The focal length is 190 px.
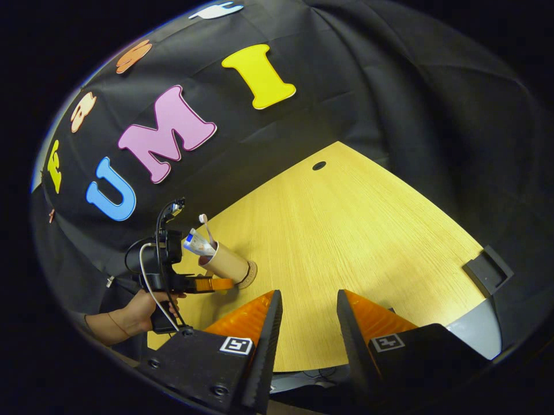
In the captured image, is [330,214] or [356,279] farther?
[330,214]

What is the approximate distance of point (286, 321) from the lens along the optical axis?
262 millimetres

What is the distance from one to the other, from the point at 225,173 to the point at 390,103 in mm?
674

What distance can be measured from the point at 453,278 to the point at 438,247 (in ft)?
0.204

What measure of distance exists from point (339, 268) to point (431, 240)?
0.165 metres

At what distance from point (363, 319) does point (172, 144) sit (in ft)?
2.503

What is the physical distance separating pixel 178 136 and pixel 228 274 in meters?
0.569

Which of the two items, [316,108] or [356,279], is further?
[316,108]

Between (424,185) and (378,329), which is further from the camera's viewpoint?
(424,185)

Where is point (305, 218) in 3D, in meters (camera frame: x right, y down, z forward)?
(0.069, 0.029, 0.443)

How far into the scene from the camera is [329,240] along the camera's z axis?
0.345 meters

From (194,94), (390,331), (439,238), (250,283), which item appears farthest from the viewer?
(194,94)

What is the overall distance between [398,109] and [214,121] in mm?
622

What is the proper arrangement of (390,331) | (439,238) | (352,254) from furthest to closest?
(352,254) > (439,238) > (390,331)

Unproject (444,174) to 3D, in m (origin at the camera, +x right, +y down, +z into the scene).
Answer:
(0.545, -0.132, 0.416)

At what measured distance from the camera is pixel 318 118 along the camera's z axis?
60.1 centimetres

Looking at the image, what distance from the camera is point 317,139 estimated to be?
0.666 meters

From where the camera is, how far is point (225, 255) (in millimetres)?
381

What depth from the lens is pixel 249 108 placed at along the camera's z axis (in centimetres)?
55.4

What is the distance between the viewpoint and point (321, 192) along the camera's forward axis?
1.578 feet

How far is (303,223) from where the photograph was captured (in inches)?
17.04

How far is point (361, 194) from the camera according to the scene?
0.379 metres

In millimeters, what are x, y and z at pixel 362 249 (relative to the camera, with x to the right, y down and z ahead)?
(144, 83, 283)
